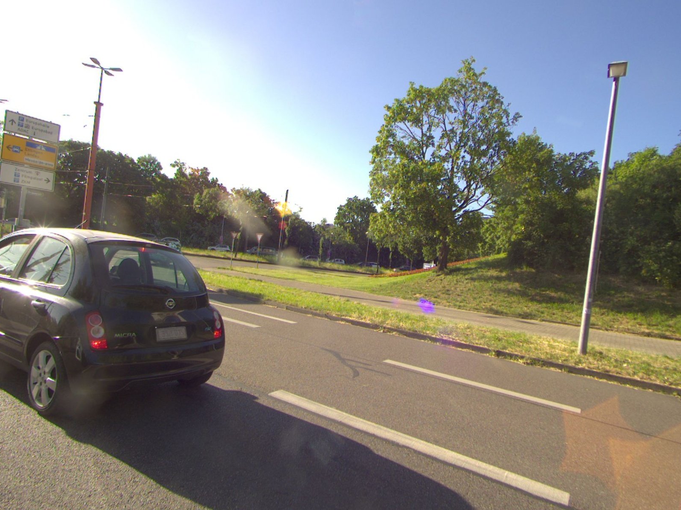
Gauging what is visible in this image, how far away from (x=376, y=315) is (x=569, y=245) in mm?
12291

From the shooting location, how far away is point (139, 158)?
74.4 metres

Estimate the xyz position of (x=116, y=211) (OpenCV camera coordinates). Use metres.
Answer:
(-34.59, -6.40, 64.66)

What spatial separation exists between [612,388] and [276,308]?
8.60m

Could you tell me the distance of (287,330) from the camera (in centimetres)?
888

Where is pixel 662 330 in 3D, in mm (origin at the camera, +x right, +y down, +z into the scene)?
(10567, 2384, 13814)

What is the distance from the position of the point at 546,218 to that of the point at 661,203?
188 inches

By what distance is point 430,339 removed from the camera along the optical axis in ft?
32.8

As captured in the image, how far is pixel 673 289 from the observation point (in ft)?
54.2

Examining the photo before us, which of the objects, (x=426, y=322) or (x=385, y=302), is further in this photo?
(x=385, y=302)

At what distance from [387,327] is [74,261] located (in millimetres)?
8038

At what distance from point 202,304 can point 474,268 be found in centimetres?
2147

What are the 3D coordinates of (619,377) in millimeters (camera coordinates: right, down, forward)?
(5336, 2266, 8032)

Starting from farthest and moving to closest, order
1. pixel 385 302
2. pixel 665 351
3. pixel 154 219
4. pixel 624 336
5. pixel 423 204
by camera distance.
pixel 154 219 → pixel 423 204 → pixel 385 302 → pixel 624 336 → pixel 665 351

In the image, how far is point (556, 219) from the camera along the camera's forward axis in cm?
2072

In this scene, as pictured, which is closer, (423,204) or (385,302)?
(385,302)

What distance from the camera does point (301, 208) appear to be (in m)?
63.1

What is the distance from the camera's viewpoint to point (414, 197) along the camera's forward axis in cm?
1968

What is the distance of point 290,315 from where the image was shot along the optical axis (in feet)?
37.5

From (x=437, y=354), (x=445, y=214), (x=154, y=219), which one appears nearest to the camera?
(x=437, y=354)

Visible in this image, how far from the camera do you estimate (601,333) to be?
1337 cm

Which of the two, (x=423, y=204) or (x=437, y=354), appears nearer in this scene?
(x=437, y=354)

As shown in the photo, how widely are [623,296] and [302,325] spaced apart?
13.9 meters
